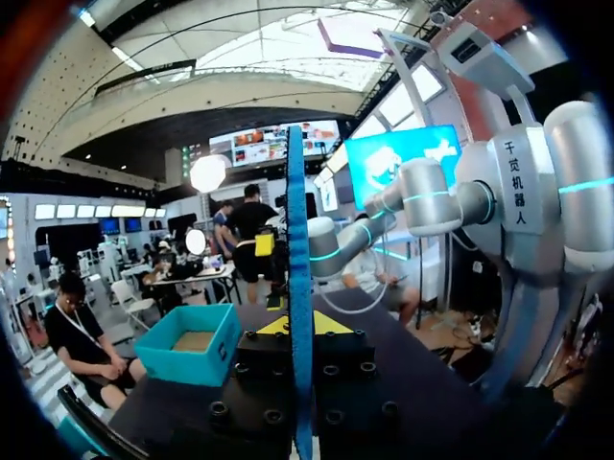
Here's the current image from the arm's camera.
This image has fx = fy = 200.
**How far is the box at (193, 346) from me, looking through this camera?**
0.65 m

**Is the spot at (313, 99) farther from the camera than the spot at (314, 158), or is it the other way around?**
the spot at (314, 158)

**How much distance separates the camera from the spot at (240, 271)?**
0.39 m

